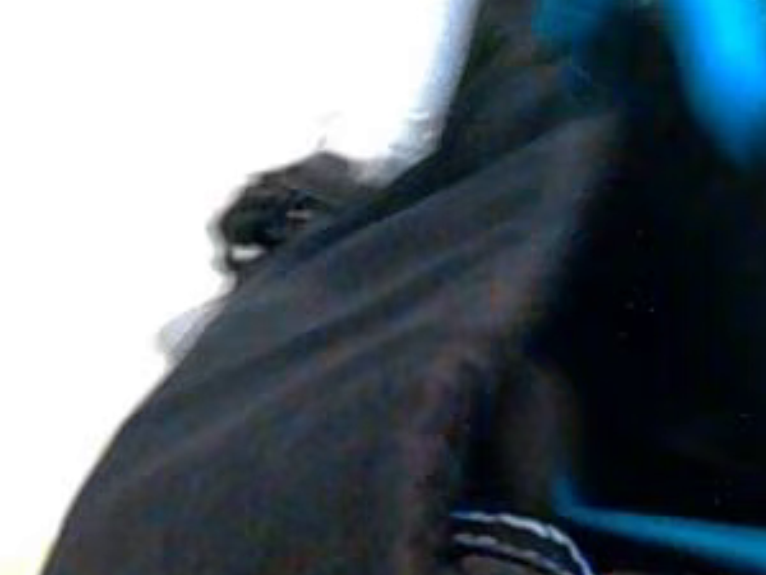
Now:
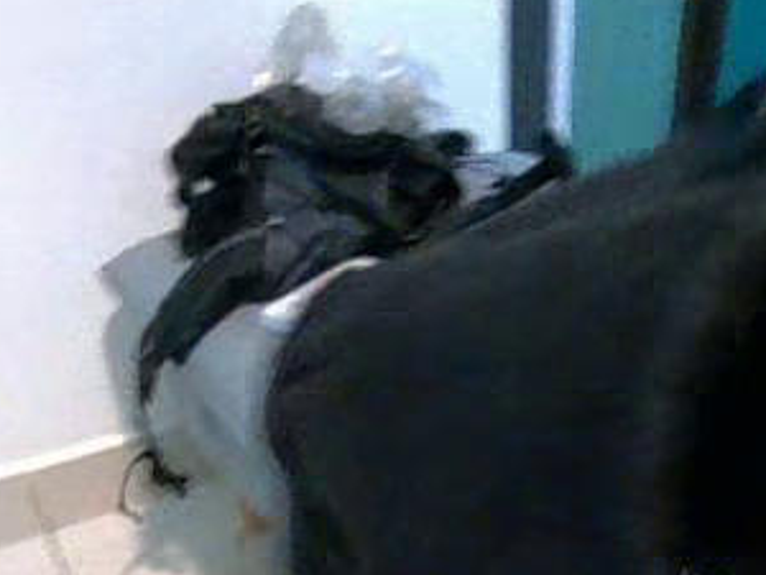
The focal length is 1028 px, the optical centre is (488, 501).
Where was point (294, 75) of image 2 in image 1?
[329, 145]
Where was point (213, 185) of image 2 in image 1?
[261, 251]
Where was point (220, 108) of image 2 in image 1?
[265, 177]
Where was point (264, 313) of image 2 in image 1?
hidden
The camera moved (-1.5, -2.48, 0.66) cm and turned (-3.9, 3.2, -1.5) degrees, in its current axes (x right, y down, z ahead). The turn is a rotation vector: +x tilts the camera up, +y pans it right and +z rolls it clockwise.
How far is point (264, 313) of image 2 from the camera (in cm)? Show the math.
Same point in image 1: hidden, so can't triangulate
Depth ≈ 90.8 cm
